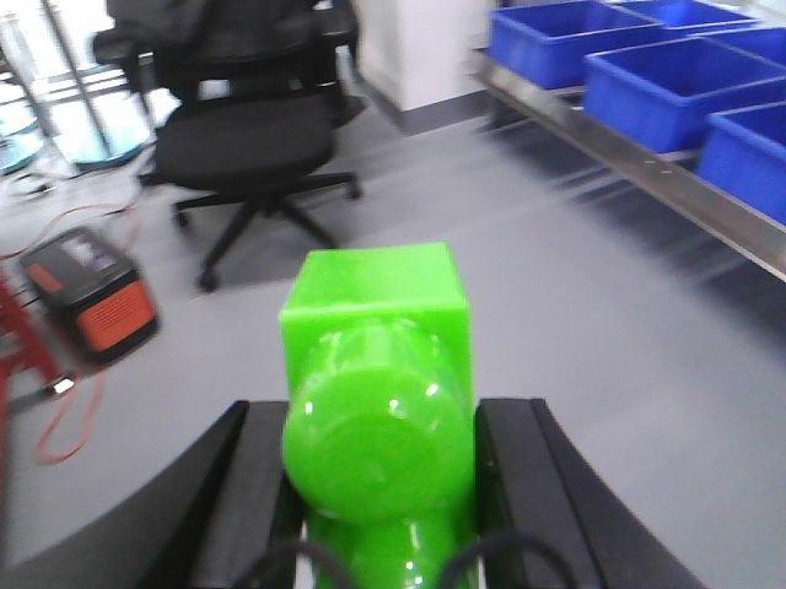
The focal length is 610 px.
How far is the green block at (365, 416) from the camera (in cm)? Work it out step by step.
Actual span ≈ 3.1 cm
Endpoints: (287, 418), (475, 415)
Span in pixels = √((475 − 287)² + (418 − 415)²) = 188 px
Distance from the camera = focal length × actual span / span in pixels = 610 × 3.1 / 188 = 10.1 cm
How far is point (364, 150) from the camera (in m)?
2.37
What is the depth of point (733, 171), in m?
1.36
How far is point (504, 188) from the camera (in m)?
2.09
